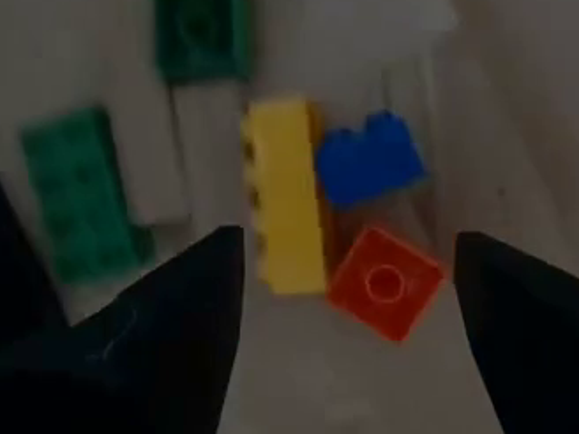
Were the red brick located at (385, 279) and the yellow brick located at (283, 193) swapped, would the camera then see the red brick located at (385, 279) to the left or right of the yellow brick located at (283, 193)? left
In Hebrew reading order, which of the yellow brick located at (283, 193) or the red brick located at (385, 279) would be read first? the red brick
